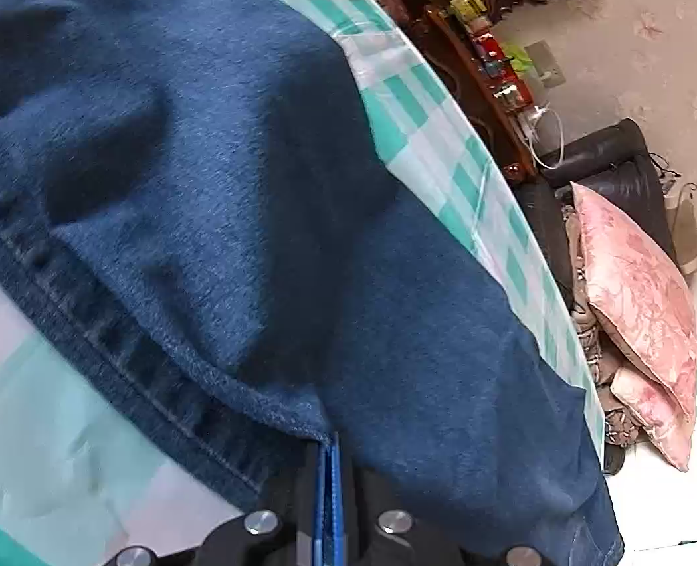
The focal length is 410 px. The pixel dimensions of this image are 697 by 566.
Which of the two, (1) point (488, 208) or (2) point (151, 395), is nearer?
(2) point (151, 395)

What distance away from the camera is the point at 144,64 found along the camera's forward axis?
0.119 metres

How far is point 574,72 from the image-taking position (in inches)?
46.26

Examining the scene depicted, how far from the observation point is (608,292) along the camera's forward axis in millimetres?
774

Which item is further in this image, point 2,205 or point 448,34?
point 448,34

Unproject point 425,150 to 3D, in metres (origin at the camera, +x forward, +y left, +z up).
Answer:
(0.339, -0.067, 0.116)

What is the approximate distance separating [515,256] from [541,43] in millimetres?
1201

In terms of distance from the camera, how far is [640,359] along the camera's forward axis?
0.805 metres

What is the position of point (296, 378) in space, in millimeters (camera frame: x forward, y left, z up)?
(136, 18, -32)

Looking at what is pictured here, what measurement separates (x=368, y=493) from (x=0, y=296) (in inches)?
4.05

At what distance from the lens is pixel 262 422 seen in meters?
0.120

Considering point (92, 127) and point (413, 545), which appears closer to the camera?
point (413, 545)

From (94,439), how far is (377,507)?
0.236 feet

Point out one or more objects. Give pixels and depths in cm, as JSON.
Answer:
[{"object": "pants", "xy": [199, 202], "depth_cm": 12.0}]

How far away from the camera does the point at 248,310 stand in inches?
4.76

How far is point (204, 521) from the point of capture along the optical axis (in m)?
0.097

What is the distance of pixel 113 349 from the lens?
0.093m

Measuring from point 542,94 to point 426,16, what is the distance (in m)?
0.644
